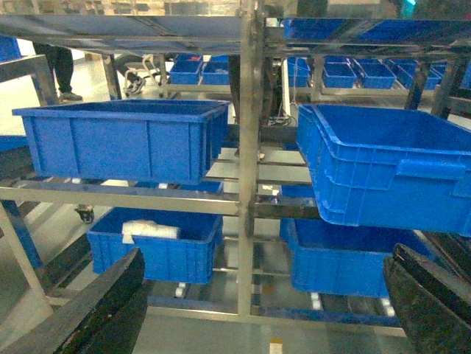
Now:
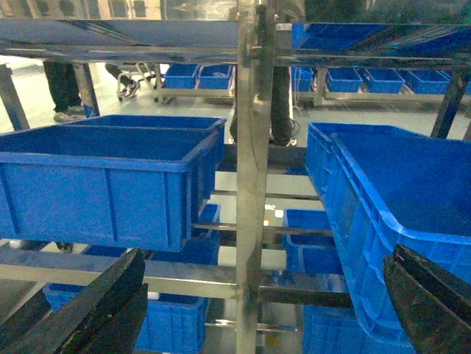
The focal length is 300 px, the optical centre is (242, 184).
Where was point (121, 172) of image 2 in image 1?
[158, 123]
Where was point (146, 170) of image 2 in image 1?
[175, 121]
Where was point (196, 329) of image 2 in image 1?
[206, 262]
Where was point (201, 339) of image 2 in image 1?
[210, 273]
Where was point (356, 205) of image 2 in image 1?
[322, 144]
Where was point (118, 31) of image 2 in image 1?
[159, 23]
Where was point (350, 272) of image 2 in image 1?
[318, 190]
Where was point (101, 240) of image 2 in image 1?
[141, 176]
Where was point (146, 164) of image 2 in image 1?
[176, 116]
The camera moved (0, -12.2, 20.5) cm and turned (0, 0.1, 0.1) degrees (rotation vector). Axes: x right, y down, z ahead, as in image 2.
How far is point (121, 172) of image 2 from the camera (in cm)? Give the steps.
In image 1: (158, 123)
Lens distortion: small
Without the rotation = (158, 123) rotated by (0, -0.1, -0.1) degrees = (157, 123)
Disparity in y = 123 − 172 = -49 px
Pixels from centre = 123 − 184 = -61 px
Depth = (focal length × move down − pixels from centre × move ahead) ÷ disparity = (300 × (-12.2) − (-61) × 20.5) ÷ (-49) = (-3660 − (-1250.5)) ÷ (-49) = -2409.5 ÷ (-49) = 49.2 cm
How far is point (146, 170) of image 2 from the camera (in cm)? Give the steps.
In image 1: (175, 121)
Lens distortion: small
Without the rotation = (175, 121) rotated by (0, -0.1, -0.1) degrees = (174, 121)
Disparity in y = 121 − 170 = -49 px
Pixels from centre = 121 − 184 = -63 px
Depth = (focal length × move down − pixels from centre × move ahead) ÷ disparity = (300 × (-12.2) − (-63) × 20.5) ÷ (-49) = (-3660 − (-1291.5)) ÷ (-49) = -2368.5 ÷ (-49) = 48.3 cm
